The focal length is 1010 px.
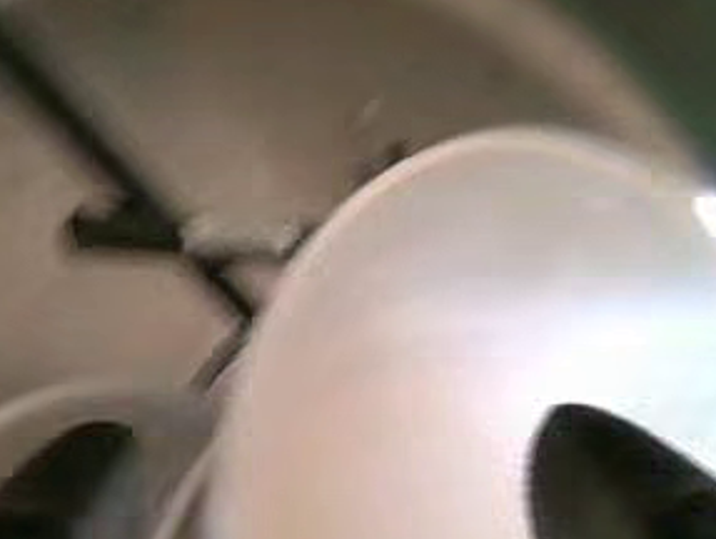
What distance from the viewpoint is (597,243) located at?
0.18 meters

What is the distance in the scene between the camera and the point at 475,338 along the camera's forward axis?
7.12 inches

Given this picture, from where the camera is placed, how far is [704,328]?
0.19m

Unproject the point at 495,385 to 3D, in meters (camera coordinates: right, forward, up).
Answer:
(0.024, 0.184, -0.021)

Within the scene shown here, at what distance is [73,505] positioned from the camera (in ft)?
0.25

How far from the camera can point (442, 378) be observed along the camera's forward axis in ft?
0.59

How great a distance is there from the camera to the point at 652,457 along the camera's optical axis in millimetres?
86

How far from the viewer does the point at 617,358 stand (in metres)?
0.19

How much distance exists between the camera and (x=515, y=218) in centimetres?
17.3

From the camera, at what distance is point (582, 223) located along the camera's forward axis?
0.18 metres
